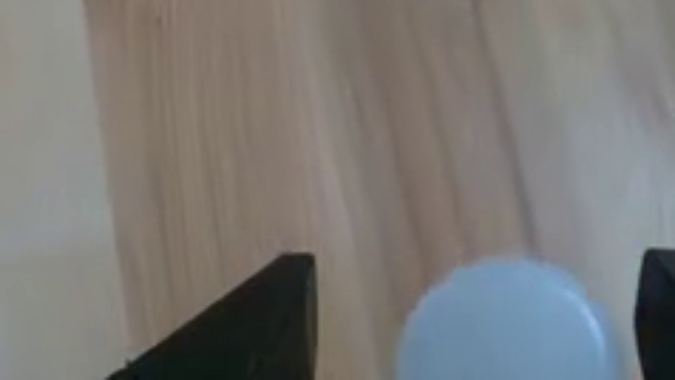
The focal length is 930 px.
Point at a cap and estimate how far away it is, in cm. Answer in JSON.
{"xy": [511, 378], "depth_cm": 10.4}
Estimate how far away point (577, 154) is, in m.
0.171
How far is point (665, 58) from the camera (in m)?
0.173
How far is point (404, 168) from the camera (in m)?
0.172
